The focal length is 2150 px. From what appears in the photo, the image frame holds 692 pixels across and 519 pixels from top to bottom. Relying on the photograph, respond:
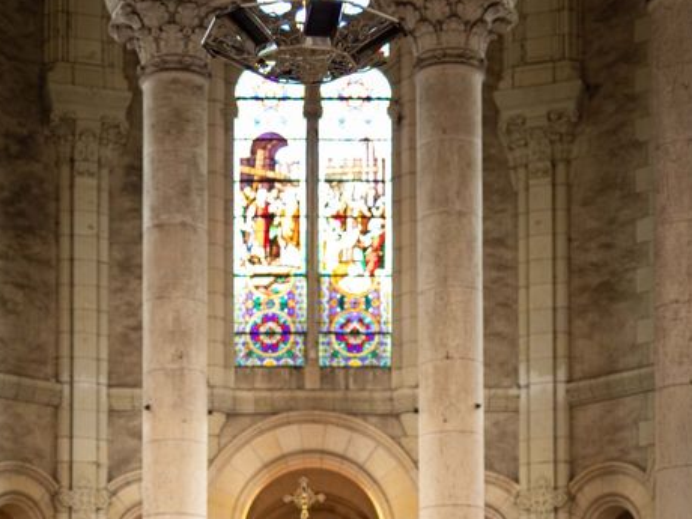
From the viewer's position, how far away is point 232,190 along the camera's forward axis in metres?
28.4

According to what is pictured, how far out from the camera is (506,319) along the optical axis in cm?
2781

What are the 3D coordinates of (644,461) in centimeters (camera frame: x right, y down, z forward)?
(360, 243, 2608)

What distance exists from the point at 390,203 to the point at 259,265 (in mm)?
1920

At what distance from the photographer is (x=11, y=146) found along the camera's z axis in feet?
90.4

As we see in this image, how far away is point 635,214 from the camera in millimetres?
27231

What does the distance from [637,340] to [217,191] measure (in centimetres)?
578

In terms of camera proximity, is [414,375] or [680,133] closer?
[680,133]

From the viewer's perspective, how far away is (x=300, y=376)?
2789 centimetres

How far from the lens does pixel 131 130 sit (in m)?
28.1

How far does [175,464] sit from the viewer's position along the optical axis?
67.5 ft

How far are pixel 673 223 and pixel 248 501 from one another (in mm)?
8851

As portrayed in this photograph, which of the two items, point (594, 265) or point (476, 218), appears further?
point (594, 265)

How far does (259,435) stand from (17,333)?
3.33m

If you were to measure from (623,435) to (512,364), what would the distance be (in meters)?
1.92

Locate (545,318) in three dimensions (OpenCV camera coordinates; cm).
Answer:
(254, 75, 2748)

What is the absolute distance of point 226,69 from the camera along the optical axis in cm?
2849

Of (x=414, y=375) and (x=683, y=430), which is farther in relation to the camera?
(x=414, y=375)

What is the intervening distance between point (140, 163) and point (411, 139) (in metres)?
3.56

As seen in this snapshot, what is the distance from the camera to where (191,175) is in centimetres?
2146

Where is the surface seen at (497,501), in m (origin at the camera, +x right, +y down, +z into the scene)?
(1.89, 3.03, 26.98)
